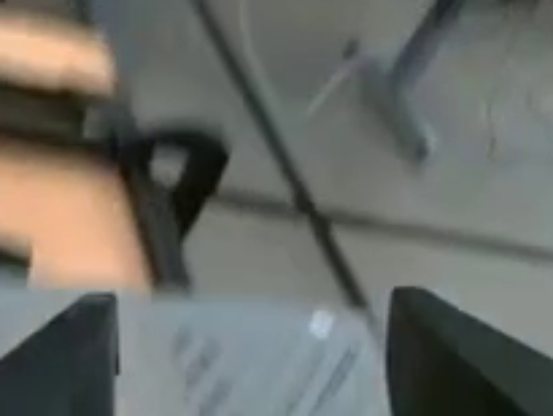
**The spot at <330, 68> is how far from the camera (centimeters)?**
324.3cm

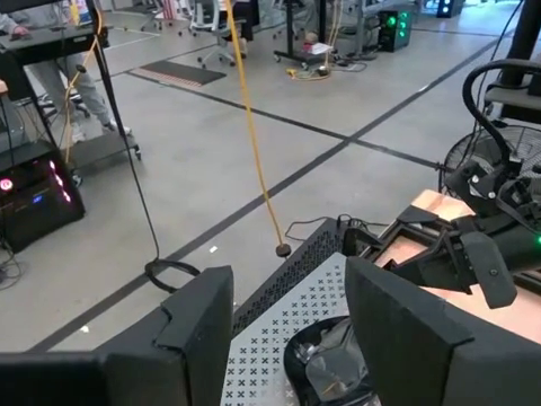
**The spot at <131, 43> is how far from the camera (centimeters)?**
565.6cm

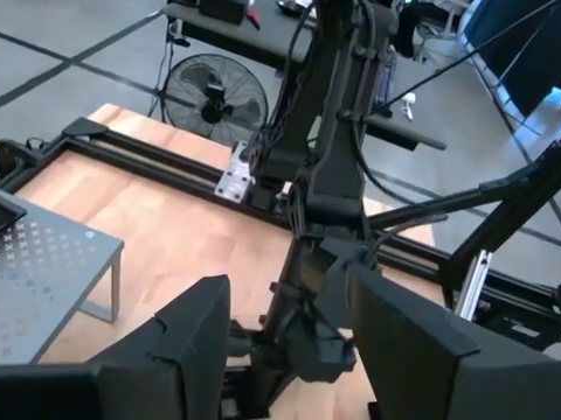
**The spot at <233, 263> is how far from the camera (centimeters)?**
59.0cm

